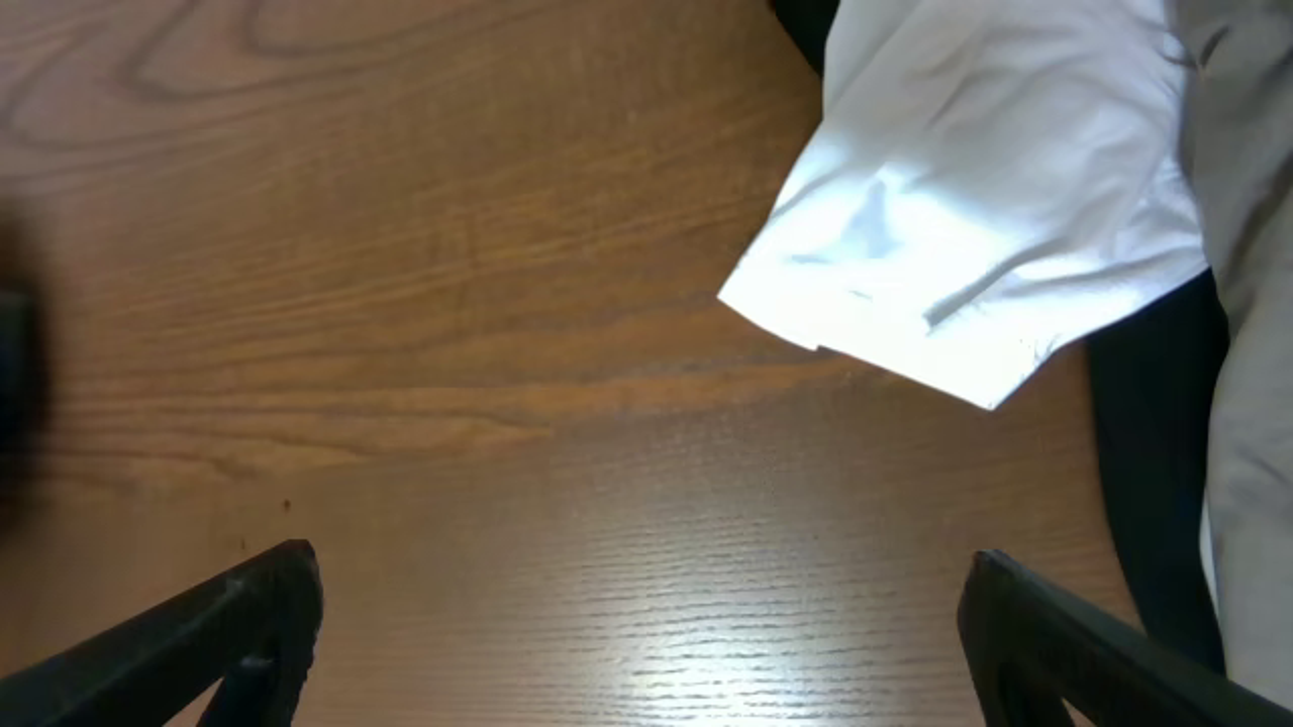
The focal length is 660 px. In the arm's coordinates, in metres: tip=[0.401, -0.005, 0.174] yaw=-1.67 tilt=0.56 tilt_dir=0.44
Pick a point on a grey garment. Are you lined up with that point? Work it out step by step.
Grey garment: at (1245, 526)
Spot straight below the gripper: (777, 464)
Error right in the image ≈ 0.140 m
Error up in the image ≈ -0.008 m
Image right, in the arm's axes = (cos(yaw), sin(yaw)) = (cos(-1.67), sin(-1.67)) = (-0.099, -0.995)
Image up, in the arm's axes = (-sin(yaw), cos(yaw)) = (0.995, -0.099)
Move = error right × image right + error up × image up = 0.140 × (-0.099, -0.995) + (-0.008) × (0.995, -0.099) = (-0.022, -0.139) m
New position = tip + move = (0.401, -0.005) + (-0.022, -0.139) = (0.379, -0.144) m
Distance to move = √((-0.022)² + (-0.139)²) = 0.141 m
Lined up (within 0.02 m)? 0.141 ≥ 0.02, so no
